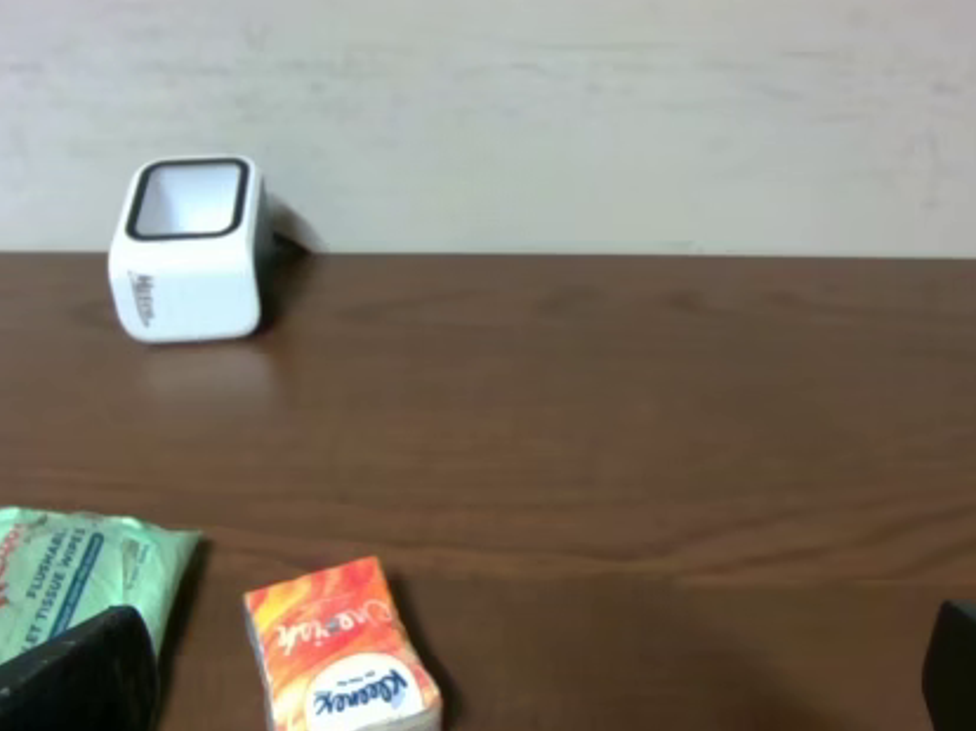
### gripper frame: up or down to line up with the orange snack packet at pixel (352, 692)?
down

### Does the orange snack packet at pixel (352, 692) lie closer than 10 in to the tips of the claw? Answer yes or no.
yes

